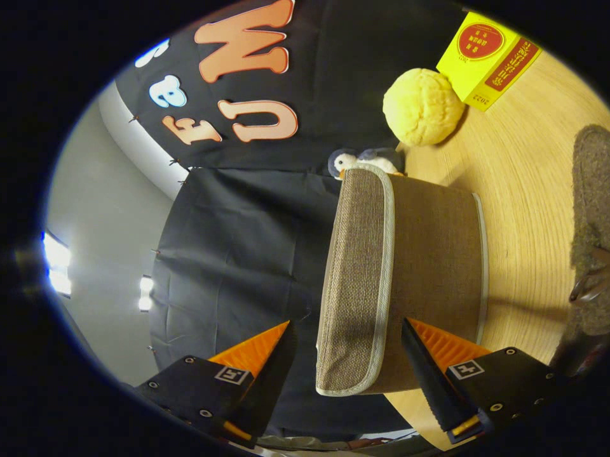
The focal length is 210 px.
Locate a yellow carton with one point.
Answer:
(487, 58)

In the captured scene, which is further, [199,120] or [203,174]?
[203,174]

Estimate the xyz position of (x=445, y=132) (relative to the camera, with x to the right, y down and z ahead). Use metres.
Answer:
(0.212, -0.184, 0.244)

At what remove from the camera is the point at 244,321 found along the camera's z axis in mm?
879

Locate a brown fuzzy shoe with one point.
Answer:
[609, 235]

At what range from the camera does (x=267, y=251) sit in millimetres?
988

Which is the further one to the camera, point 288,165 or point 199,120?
point 288,165

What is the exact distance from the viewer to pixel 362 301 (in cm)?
13.6

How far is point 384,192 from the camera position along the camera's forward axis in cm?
16.4

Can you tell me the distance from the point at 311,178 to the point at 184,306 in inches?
42.41

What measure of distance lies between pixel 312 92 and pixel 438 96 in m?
0.448

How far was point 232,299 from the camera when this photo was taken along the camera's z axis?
928 mm

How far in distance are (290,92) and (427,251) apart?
2.146 feet

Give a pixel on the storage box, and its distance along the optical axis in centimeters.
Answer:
(438, 254), 16.6 centimeters

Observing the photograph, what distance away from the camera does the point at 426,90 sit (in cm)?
20.0

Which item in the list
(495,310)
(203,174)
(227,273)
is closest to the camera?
(495,310)

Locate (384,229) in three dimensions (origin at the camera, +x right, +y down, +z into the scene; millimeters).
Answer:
(61, 1, 153)

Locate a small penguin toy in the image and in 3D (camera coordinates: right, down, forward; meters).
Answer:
(366,156), at (0.151, -0.216, 0.492)

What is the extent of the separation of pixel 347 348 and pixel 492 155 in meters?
0.294

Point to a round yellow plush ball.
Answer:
(422, 106)

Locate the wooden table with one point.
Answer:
[527,190]

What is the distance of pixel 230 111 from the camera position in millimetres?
643

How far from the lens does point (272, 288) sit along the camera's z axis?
91.7 cm
